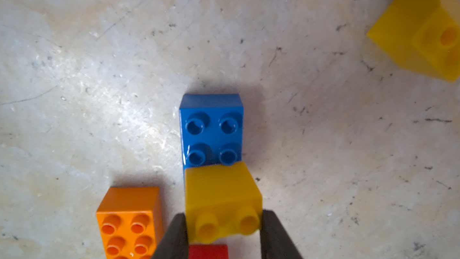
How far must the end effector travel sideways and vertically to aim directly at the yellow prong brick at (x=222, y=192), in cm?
0.1 to the left, then 1.5 up
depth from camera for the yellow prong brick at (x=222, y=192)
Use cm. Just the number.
9.4
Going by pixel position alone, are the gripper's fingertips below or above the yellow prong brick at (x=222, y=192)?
below
